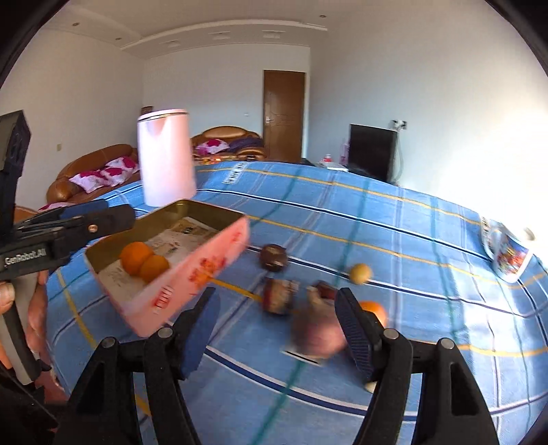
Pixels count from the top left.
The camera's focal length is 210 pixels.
[request] distance from camera to point (255, 120)?
A. 637.7 inches
B. 311.4 inches
C. 152.1 inches
D. 1305.8 inches
[reply] C
[request] How much distance separates the camera from point (207, 269)?
A. 13.6 inches
B. 8.9 inches
[reply] B
[request] Need depth of point (382, 188) from the camera.
A. 15.7 inches
B. 8.2 inches
C. 29.8 inches
[reply] A
[request] how far away is point (282, 158) from the camera in this shot
A. 83.2 inches
B. 57.9 inches
C. 119.8 inches
D. 172.3 inches
[reply] D
[request] Work out whether point (439, 200) or point (301, 71) is the more distant one.
A. point (439, 200)
B. point (301, 71)
[reply] B
[request] Please tell me the depth of point (184, 227) as seen from the camera.
A. 6.3 inches
B. 13.2 inches
C. 27.6 inches
D. 57.8 inches
[reply] B
[request] How far from point (439, 200) is point (255, 120)?
A. 800.6 inches
B. 168.2 inches
C. 366.9 inches
D. 1746.7 inches
[reply] B
